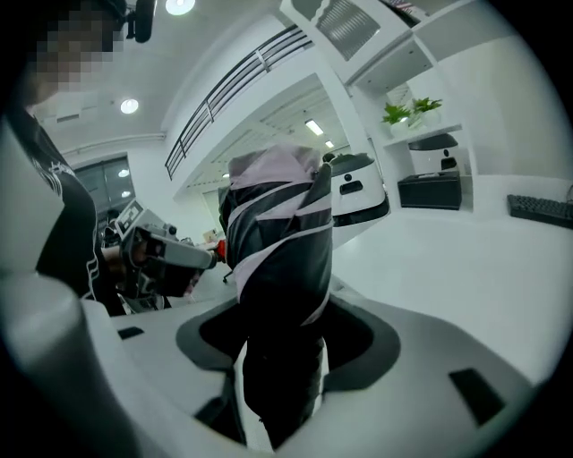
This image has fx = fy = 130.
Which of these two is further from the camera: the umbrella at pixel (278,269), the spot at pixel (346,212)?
The spot at pixel (346,212).
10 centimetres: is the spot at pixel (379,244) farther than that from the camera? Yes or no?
Yes.
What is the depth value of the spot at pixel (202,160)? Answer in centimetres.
~247.6 centimetres.
